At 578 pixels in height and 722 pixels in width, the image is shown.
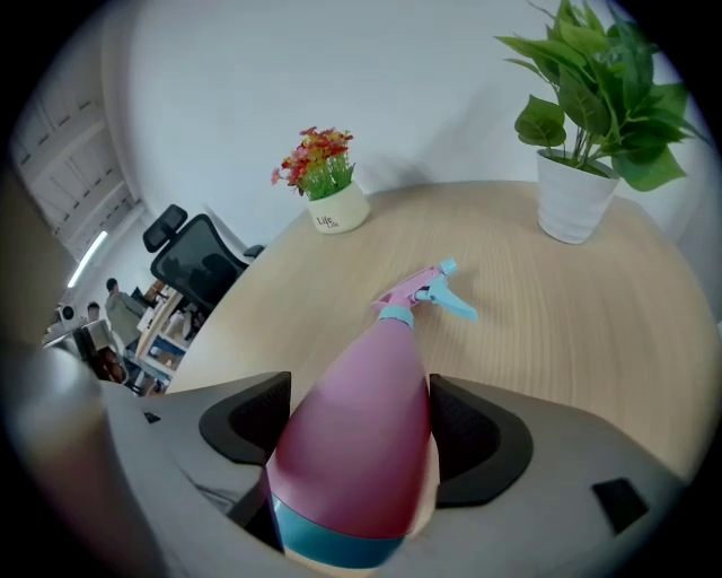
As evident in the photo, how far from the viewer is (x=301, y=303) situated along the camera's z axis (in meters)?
0.268

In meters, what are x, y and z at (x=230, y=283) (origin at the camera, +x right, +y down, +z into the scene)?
(-1.148, -0.050, 1.347)

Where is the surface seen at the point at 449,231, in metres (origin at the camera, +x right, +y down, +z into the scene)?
(0.149, -0.093, 0.250)

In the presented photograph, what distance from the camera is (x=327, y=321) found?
0.739 feet

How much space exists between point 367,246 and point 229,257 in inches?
60.30

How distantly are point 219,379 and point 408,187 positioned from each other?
587 millimetres

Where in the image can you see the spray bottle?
(359, 441)

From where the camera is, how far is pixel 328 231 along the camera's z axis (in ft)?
1.230

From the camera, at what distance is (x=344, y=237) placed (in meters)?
0.351

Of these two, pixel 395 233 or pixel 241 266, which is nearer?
pixel 395 233

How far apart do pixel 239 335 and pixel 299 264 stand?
184 millimetres

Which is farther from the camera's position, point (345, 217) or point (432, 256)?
point (345, 217)

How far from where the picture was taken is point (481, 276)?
179 millimetres

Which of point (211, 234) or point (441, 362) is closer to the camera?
point (441, 362)

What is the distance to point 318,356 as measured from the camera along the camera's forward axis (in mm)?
194

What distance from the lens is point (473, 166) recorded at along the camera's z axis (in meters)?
0.295

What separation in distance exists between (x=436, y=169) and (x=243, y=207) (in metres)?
1.036

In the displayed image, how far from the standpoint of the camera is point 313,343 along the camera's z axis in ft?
0.687
